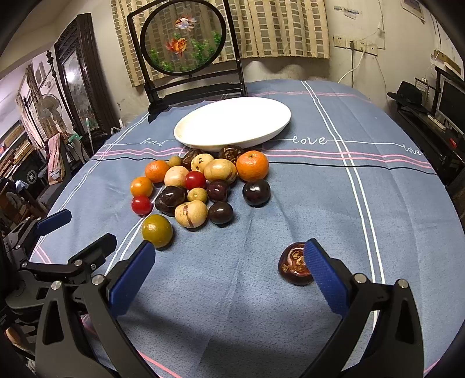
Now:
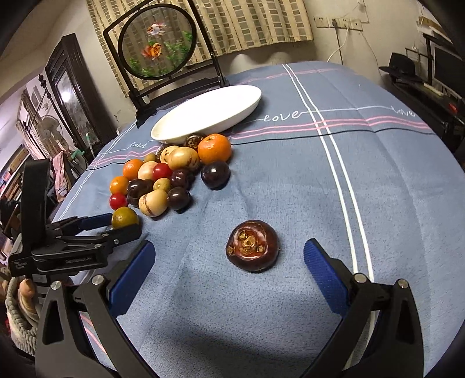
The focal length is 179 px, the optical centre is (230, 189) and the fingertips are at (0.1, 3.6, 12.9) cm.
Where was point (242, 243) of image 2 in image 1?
[296, 262]
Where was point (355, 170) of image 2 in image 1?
[373, 203]
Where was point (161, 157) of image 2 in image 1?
[193, 164]
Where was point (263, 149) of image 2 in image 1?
[297, 172]
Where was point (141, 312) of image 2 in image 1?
[191, 328]
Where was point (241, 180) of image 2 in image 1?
[280, 200]
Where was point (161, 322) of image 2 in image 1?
[220, 335]
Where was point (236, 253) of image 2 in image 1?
[291, 270]
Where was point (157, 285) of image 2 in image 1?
[210, 301]
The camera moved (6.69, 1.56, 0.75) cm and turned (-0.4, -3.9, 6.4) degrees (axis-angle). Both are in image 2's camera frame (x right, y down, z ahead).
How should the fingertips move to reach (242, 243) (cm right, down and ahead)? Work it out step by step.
Match in image 1: (296, 262)
Lens distortion: too large to triangulate
Depth ≈ 13.3 cm
Right of the camera = (x − centre x) × depth / focal length = (242 − 230) × 13.3 / 179 = 0.9 cm
Down from the camera = (y − centre y) × depth / focal length = (243 − 189) × 13.3 / 179 = 4.0 cm
Offset = (right, down, depth) − fingertips = (0.9, 4.0, 13.3) − (0.1, 3.6, 12.9) = (0.8, 0.4, 0.4) cm
Between the fingers? yes
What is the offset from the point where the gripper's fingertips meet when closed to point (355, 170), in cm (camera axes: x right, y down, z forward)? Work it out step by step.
Match in image 1: (373, 203)
Lens distortion: too large to triangulate
Depth ≈ 15.7 cm
Right of the camera ≈ 13.4 cm
Down from the camera ≈ -2.1 cm
Offset = (right, down, depth) − fingertips = (13.4, -2.1, 15.7) − (0.1, 3.6, 12.9) = (13.3, -5.7, 2.8) cm
Between the fingers? no
